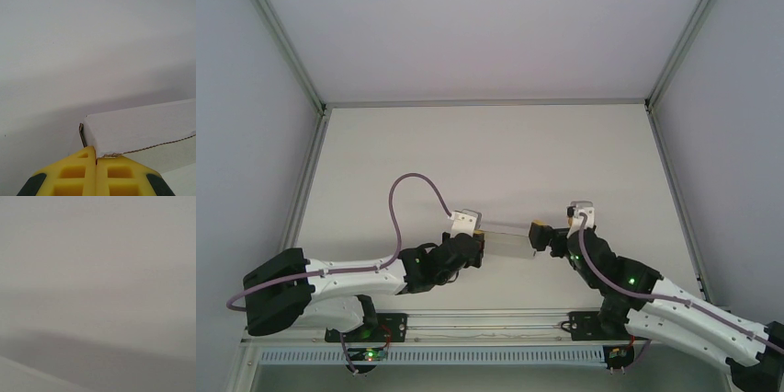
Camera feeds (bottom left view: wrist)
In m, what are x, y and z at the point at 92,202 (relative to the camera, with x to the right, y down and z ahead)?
(-0.010, -0.160, 0.442)

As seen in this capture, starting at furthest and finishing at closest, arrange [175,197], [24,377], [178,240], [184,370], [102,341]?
[175,197] > [178,240] > [102,341] > [184,370] > [24,377]

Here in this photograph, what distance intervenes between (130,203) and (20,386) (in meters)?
0.321

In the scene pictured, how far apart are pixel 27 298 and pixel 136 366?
188 millimetres

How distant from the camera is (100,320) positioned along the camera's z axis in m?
0.307

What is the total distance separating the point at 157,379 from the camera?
24.9 centimetres

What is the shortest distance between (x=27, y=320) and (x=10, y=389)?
17.2 cm

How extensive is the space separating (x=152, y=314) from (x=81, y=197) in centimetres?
28.0

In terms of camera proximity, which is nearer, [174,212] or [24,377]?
[24,377]

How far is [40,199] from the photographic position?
19.97 inches

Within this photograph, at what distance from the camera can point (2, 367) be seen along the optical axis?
0.200 metres

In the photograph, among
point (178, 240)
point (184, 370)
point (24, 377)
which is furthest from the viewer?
point (178, 240)

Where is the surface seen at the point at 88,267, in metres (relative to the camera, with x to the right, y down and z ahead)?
(-0.013, -0.037, 0.360)

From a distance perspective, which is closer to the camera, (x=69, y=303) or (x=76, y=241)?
(x=69, y=303)

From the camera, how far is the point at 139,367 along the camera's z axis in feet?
0.856

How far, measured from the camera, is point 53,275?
0.376 m

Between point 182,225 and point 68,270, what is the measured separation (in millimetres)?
170

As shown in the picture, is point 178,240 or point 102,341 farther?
point 178,240

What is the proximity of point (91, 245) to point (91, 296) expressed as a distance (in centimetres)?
9.2

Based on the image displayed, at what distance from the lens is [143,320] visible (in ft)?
0.942

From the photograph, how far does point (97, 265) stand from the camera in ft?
1.169

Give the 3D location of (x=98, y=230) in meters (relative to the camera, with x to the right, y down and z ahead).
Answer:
(0.002, -0.099, 0.395)

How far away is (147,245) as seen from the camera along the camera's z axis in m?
0.344
